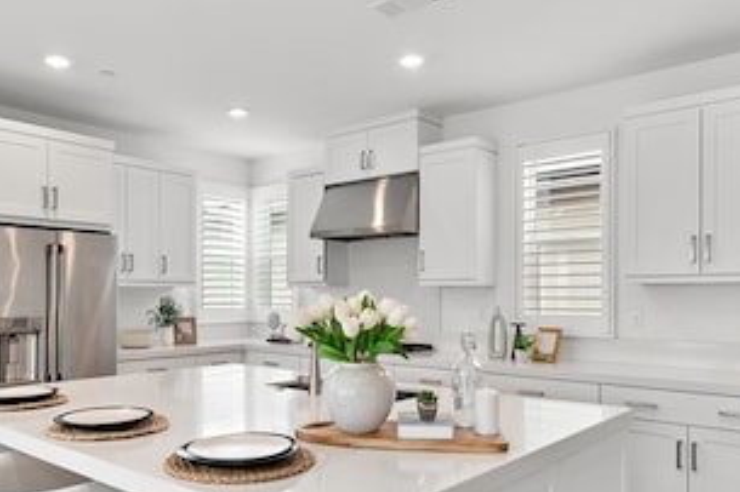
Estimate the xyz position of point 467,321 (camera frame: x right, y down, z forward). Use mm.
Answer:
(667, 551, 4809)

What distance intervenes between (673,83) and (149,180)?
3572mm

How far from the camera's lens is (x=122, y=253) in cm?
480

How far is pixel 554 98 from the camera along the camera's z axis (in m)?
4.53

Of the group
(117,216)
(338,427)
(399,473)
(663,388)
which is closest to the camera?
(399,473)

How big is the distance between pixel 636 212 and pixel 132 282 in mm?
3446

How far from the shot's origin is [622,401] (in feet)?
11.7

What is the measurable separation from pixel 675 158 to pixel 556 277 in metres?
1.00

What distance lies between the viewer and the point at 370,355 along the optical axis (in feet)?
6.08

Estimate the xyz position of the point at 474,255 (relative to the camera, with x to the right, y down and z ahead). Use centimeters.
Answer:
(66, 8, 450)

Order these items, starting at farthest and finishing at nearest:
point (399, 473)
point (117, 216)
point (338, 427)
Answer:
point (117, 216) > point (338, 427) > point (399, 473)

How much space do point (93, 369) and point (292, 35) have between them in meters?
2.52

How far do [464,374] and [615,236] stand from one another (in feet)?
8.34

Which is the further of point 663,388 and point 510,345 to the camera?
point 510,345

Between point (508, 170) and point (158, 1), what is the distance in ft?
8.42

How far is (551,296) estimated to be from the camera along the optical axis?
440 centimetres

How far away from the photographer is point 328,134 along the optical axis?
524cm

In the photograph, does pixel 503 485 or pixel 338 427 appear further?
pixel 338 427

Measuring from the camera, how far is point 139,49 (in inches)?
139

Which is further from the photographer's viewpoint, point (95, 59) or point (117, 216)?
point (117, 216)

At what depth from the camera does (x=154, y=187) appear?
5.05m

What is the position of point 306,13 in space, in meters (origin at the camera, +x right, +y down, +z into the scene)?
(-0.31, -1.07, 3.16)

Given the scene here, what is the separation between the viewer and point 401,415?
6.83ft
